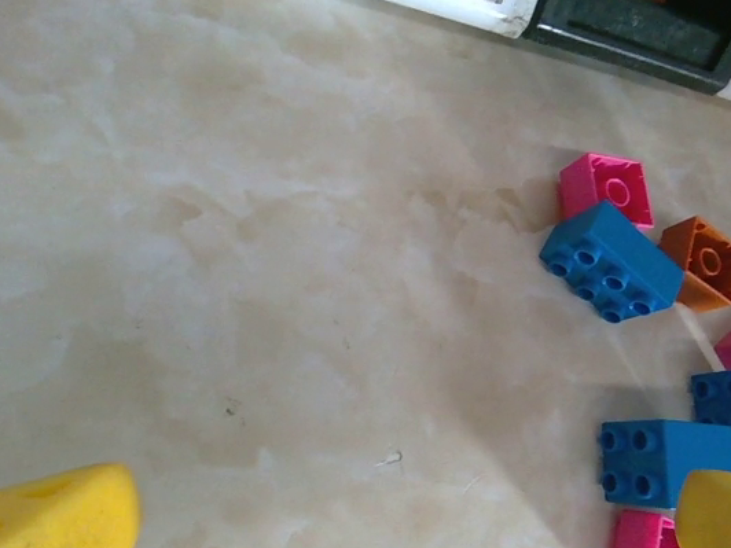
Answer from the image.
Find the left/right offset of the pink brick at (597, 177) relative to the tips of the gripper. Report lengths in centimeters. Something like 8.3 cm to the right.
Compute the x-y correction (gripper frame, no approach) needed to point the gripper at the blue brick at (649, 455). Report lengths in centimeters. You'd move 9.0 cm to the right and 6.8 cm down.
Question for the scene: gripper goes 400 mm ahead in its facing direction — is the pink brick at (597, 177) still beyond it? no
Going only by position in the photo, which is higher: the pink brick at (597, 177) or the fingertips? The pink brick at (597, 177) is higher in the photo.
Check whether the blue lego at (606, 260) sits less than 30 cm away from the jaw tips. yes
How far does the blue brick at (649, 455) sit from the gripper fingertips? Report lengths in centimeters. Roughly 14.2 cm.
